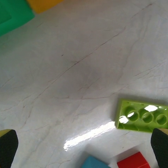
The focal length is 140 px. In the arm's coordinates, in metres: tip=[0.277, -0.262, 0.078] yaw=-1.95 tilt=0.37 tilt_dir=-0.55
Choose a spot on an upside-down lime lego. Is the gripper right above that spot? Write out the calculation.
Upside-down lime lego: at (147, 115)
Where the gripper would land: (80, 110)
Error right in the image ≈ 0.072 m
Error up in the image ≈ -0.005 m
Image right, in the arm's axes = (cos(yaw), sin(yaw)) = (cos(-1.95), sin(-1.95)) = (-0.370, -0.929)
Image up, in the arm's axes = (-sin(yaw), cos(yaw)) = (0.929, -0.370)
Move = error right × image right + error up × image up = 0.072 × (-0.370, -0.929) + (-0.005) × (0.929, -0.370) = (-0.031, -0.065) m
Goal = tip + move = (0.277, -0.262) + (-0.031, -0.065) = (0.246, -0.327) m
Distance to move = √((-0.031)² + (-0.065)²) = 0.072 m
Lined up (within 0.02 m)? 0.072 ≥ 0.02, so no
